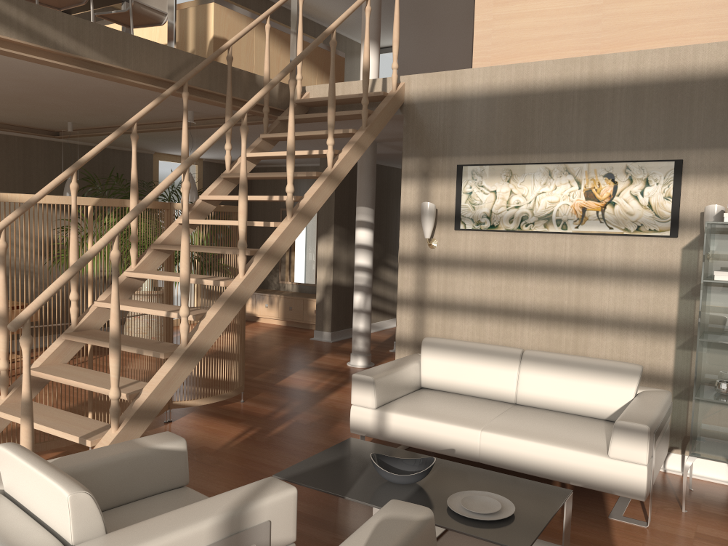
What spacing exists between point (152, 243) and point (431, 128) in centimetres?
224

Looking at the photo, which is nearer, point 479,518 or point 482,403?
point 479,518

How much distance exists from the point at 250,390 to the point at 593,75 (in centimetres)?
381

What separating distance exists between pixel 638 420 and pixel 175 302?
715 centimetres

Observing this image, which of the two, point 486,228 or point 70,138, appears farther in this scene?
point 70,138

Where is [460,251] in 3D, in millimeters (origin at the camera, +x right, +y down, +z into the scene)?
(729, -160, 4877)

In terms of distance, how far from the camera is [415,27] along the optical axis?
8.99 m

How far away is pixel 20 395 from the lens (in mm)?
3539

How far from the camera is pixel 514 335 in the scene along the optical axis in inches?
184

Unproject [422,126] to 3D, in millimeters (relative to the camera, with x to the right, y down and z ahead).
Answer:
(453, -1138, 4993)

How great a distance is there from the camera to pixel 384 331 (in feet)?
30.5

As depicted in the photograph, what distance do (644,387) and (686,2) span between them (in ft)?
8.16

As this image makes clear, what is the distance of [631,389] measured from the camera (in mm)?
3825

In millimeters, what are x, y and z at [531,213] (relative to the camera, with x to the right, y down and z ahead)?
(1185, -422, 4560)

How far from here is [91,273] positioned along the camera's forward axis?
4045mm

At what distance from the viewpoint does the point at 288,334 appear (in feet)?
28.9

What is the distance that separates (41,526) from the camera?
6.50ft

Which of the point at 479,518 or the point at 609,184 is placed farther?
the point at 609,184

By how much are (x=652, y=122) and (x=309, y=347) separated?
489 centimetres

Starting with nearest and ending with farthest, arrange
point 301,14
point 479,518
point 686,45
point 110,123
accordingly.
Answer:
point 479,518 → point 686,45 → point 301,14 → point 110,123

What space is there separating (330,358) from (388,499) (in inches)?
174

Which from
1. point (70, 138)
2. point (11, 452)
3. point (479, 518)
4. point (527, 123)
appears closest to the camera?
point (11, 452)

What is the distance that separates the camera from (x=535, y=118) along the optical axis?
4523mm
